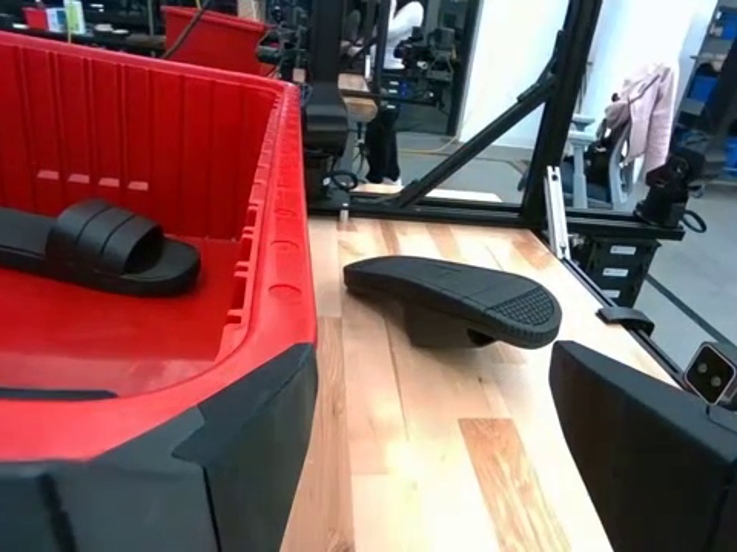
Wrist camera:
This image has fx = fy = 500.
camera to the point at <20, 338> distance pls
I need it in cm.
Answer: 39.6 cm.
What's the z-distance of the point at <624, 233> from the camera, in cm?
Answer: 80.0 cm.
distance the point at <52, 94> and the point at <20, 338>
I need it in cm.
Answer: 23.7 cm.
